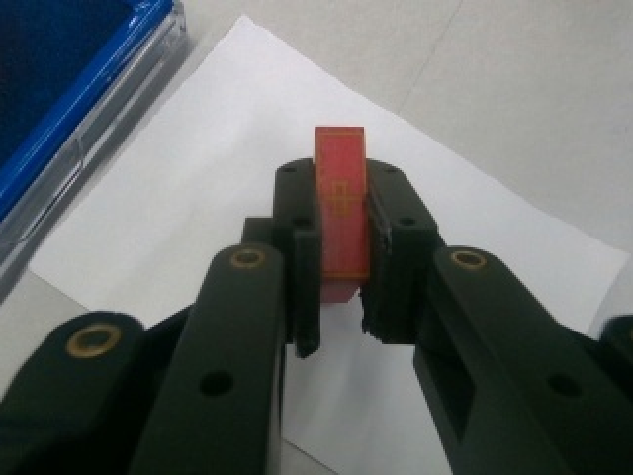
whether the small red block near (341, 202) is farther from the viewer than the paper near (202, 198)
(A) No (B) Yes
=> (A)
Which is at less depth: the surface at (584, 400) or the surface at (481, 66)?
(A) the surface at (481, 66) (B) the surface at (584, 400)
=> (B)
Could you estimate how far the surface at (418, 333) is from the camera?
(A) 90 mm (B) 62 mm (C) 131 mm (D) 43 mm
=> (A)
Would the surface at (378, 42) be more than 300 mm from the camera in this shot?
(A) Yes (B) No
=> (B)
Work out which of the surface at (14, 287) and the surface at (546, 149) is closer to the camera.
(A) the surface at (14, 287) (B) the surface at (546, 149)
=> (A)
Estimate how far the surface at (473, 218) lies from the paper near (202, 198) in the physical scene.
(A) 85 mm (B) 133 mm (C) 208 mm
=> (A)
